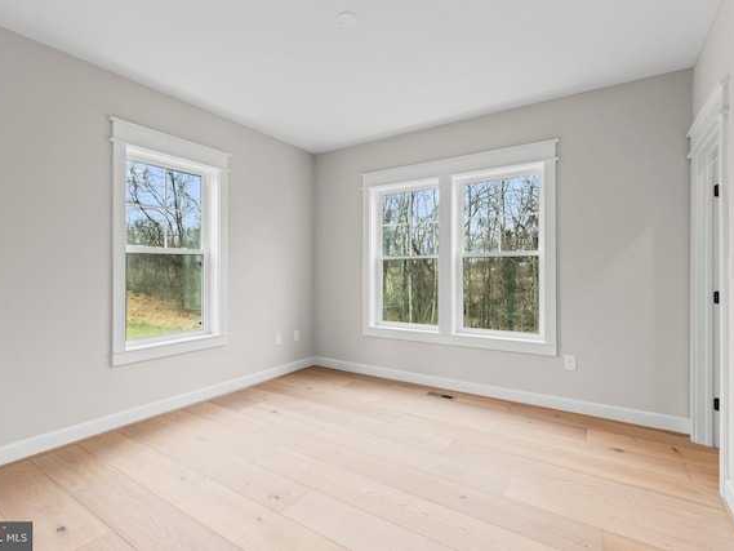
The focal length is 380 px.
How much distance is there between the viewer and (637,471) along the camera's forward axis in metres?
2.29

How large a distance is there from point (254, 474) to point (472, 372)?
2.24 meters

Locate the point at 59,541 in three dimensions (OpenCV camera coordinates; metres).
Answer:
(-1.32, 1.14, 1.60)

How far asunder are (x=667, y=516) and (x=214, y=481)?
229 cm

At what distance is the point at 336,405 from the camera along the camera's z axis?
10.9 ft

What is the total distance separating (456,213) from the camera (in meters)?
3.87

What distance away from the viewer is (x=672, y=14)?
2235mm

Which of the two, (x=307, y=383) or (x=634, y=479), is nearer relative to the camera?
(x=634, y=479)

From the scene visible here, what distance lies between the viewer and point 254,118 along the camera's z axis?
11.8 ft

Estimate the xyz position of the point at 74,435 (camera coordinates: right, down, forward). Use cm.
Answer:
(-199, 109, 254)

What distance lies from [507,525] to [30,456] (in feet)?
9.17

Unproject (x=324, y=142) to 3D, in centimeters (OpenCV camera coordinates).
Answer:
(-49, -150, 430)

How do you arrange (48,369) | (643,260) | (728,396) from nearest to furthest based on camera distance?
(728,396)
(48,369)
(643,260)

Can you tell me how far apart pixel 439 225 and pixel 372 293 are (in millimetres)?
1082

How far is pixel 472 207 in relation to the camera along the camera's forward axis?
381 cm

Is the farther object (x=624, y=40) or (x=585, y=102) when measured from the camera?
(x=585, y=102)

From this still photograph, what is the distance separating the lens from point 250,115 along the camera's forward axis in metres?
3.55

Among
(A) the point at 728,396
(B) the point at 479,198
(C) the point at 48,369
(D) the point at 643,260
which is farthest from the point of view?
(B) the point at 479,198

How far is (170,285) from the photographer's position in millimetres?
3257

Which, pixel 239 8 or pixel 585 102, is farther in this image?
pixel 585 102

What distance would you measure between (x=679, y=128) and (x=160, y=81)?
388cm

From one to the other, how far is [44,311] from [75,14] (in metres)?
1.80

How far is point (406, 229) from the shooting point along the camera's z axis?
13.9 ft
